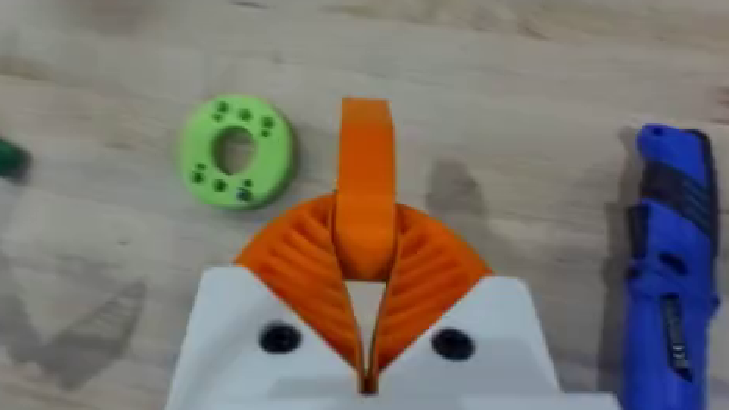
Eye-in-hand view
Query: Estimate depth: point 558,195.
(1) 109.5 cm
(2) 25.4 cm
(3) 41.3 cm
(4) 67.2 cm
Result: 3
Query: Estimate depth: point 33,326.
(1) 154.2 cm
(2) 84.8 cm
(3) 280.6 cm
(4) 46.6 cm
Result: 4
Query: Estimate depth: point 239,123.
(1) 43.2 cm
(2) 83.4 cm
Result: 1
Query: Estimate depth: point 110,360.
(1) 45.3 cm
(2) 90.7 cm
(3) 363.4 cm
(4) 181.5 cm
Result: 1
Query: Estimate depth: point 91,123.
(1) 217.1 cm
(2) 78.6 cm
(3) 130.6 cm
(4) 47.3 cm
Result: 4
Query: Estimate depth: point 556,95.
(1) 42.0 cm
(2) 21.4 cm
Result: 1
